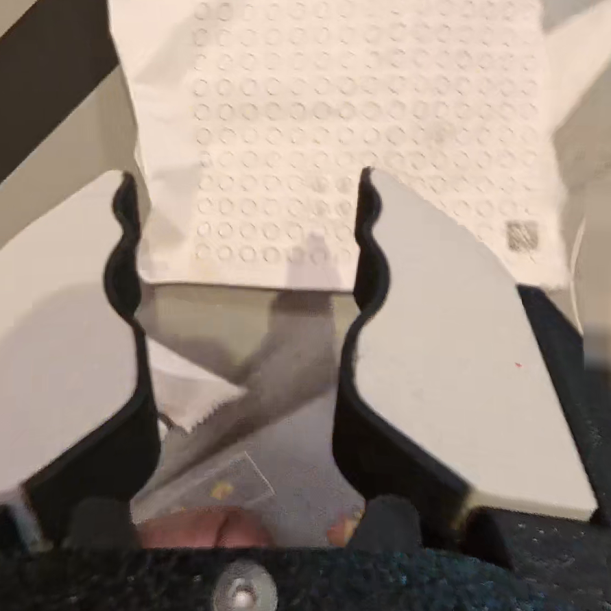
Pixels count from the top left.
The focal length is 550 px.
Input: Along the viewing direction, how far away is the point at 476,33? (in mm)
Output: 196 millimetres
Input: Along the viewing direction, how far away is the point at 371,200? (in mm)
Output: 114 millimetres
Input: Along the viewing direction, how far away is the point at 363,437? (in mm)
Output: 75 millimetres
